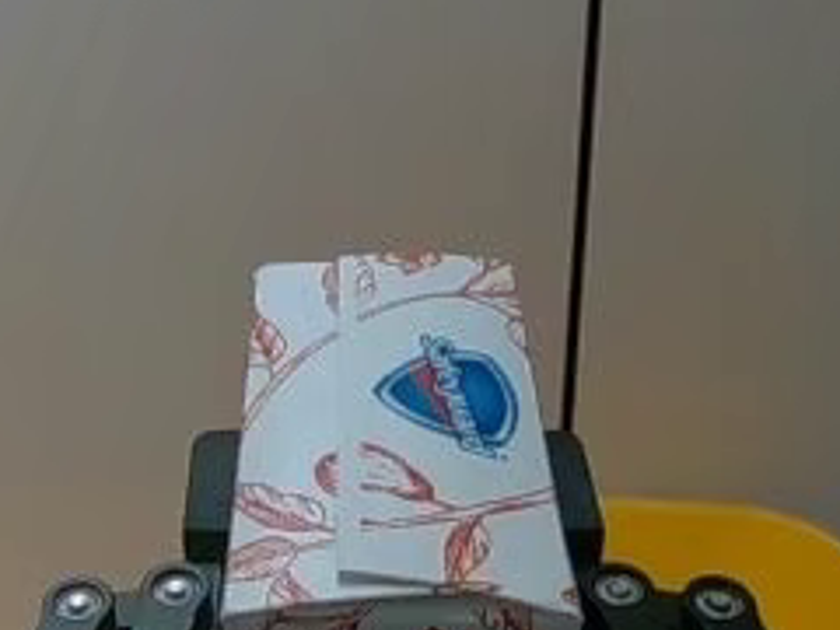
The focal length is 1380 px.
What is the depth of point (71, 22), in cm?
41.4
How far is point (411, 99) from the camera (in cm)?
41.9
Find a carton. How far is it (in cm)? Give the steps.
Location: (393, 495)
Opposite edges: (229, 517), (557, 504)
Apparent size = sqrt((557 - 229)^2 + (517 - 504)^2) = 328 px
True size ≈ 3.5 cm
Depth = focal length * true size / apparent size = 1380 * 3.5 / 328 = 14.7 cm
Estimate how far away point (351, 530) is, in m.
0.143
